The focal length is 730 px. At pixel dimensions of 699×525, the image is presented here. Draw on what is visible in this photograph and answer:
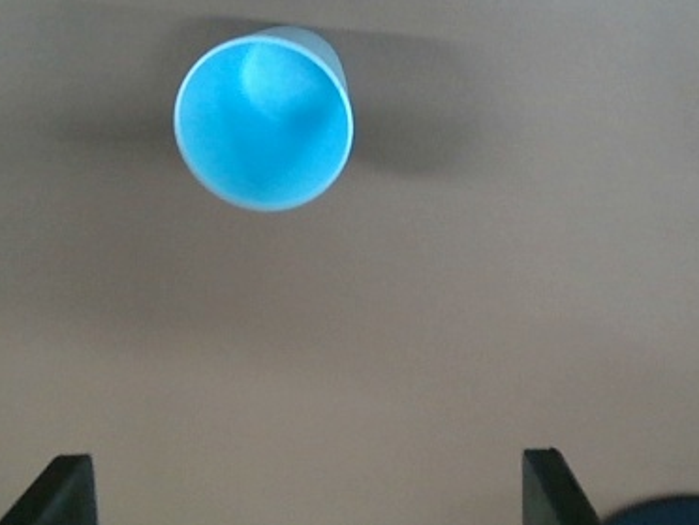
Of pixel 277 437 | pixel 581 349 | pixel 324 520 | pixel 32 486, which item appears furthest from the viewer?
pixel 324 520

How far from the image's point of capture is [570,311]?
426mm

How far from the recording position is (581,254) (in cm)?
40.8

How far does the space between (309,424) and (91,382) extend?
0.14 meters

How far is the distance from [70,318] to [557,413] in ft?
1.01

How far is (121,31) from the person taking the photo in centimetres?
36.8

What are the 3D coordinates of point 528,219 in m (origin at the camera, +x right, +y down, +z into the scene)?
(0.099, -0.024, 0.400)

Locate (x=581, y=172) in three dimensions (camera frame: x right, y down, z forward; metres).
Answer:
(0.124, -0.048, 0.385)

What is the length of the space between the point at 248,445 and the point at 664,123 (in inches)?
12.79

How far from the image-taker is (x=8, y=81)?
38.6 cm

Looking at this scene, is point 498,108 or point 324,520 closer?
point 498,108

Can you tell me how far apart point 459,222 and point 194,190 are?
0.15 meters

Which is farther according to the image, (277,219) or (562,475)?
(277,219)

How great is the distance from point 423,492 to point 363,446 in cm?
5.5

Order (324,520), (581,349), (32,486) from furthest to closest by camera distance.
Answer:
(324,520)
(581,349)
(32,486)

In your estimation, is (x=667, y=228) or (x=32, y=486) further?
(x=667, y=228)

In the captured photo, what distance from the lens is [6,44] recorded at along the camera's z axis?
37.6cm

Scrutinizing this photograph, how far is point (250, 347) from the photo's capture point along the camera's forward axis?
1.498ft

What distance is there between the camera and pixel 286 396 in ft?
1.55

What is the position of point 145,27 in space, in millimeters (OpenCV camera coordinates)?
(-105, -121, 366)

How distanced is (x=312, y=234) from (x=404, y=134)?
0.260ft

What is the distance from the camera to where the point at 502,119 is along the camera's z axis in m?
0.37

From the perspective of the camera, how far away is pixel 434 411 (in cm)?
47.0
